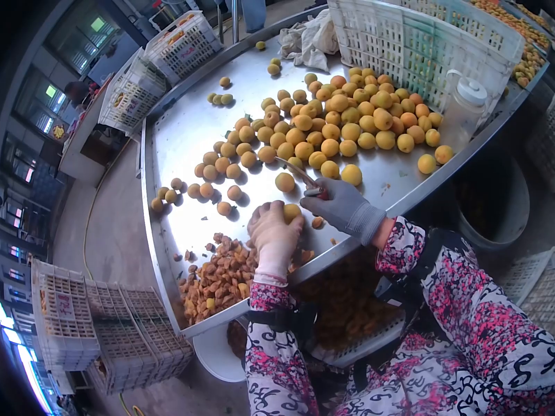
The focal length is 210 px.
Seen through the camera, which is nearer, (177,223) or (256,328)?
(256,328)

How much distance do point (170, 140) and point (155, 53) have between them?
468 millimetres

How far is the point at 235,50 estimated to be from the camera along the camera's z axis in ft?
2.71

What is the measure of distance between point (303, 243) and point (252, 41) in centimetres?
98.9

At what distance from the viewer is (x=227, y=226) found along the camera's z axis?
20.70 inches

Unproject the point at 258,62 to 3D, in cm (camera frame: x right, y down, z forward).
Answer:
(-9.8, -60.7, 73.9)

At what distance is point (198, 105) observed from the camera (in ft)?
2.46

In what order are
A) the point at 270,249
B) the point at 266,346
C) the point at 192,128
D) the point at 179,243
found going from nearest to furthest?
the point at 266,346 → the point at 270,249 → the point at 179,243 → the point at 192,128

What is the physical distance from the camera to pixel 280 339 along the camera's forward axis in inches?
11.01

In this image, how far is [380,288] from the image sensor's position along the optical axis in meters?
0.24

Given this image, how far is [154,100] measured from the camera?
0.87 metres

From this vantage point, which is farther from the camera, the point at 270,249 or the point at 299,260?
the point at 299,260

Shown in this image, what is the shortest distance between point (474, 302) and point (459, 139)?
0.39 m

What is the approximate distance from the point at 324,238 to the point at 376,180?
0.17 m

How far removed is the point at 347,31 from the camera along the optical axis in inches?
16.82

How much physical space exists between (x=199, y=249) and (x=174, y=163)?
0.35 metres

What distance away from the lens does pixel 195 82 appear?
85.1 centimetres

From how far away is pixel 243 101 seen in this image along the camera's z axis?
2.187 feet

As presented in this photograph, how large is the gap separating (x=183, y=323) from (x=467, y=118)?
0.83 metres

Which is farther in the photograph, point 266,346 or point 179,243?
point 179,243

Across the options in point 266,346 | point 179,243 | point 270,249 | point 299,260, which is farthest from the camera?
point 179,243

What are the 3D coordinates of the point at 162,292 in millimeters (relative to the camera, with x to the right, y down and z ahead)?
(-312, 221, 477)

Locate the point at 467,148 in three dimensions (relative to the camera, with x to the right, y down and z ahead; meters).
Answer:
(0.408, -0.132, 0.308)
